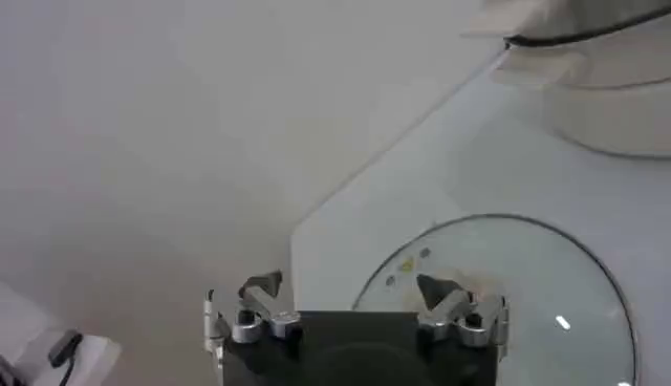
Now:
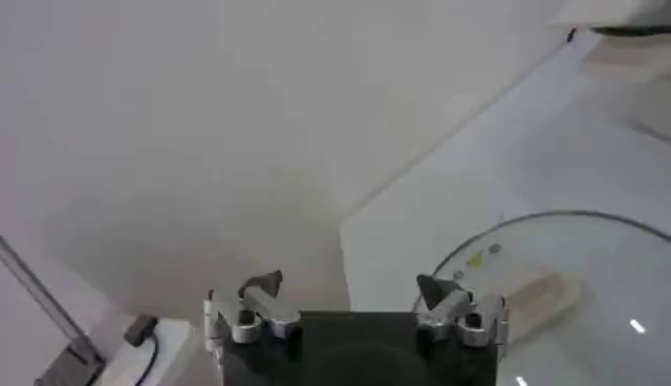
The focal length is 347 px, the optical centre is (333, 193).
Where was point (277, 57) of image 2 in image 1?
[218, 60]
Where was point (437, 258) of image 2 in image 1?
[376, 263]
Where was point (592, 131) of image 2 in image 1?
[519, 137]
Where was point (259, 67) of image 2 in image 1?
[200, 71]
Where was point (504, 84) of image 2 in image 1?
[447, 90]
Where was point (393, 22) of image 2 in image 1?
[336, 28]
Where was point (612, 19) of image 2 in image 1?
[507, 31]
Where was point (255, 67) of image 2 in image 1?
[196, 71]
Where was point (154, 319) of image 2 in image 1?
[79, 336]
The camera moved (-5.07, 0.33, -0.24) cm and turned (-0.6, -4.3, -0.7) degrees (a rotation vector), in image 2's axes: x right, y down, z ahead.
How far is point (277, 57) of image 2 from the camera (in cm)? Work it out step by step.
In image 1: (218, 60)
Lens distortion: small
With the camera's turn undone = (218, 60) rotated by (0.6, 4.3, 0.7) degrees = (247, 58)
Shift in x = 247 - 277 = -30 px
Pixels from centre = 247 - 333 = -86 px
Depth = (focal length · move right - pixels from centre · move ahead) / shift = (347 · (-5.07) - (-86) · (-0.24)) / (-30) = (-1759.29 - 20.64) / (-30) = -1779.93 / (-30) = 59.3 cm
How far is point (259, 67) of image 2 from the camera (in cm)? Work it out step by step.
In image 1: (200, 71)
Lens distortion: small
With the camera's turn undone = (200, 71) rotated by (0.6, 4.3, 0.7) degrees = (230, 69)
Shift in x = 230 - 259 = -29 px
Pixels from centre = 230 - 333 = -103 px
Depth = (focal length · move right - pixels from centre · move ahead) / shift = (347 · (-5.07) - (-103) · (-0.24)) / (-29) = (-1759.29 - 24.72) / (-29) = -1784.01 / (-29) = 61.5 cm
